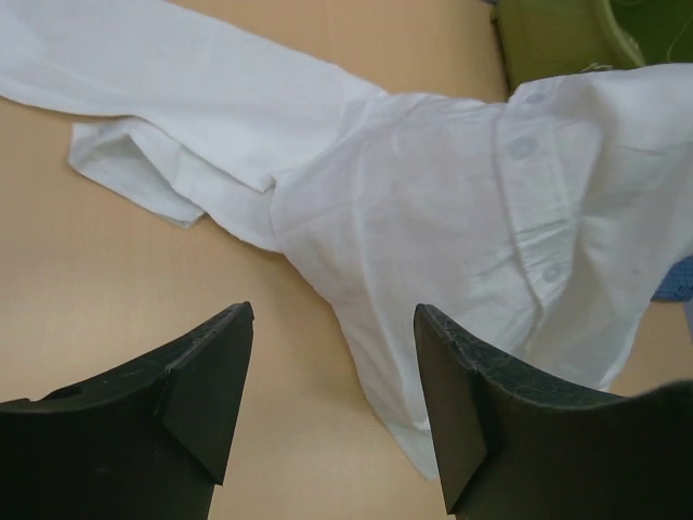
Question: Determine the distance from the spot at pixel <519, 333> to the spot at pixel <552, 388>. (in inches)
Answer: about 9.2 in

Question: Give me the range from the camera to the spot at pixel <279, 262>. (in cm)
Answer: about 40.7 cm

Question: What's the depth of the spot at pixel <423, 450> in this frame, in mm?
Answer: about 423 mm

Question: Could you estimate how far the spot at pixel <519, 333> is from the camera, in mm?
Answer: about 292 mm

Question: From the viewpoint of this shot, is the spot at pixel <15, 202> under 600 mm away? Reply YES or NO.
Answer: YES

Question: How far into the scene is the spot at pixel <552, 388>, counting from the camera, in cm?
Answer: about 7.4 cm

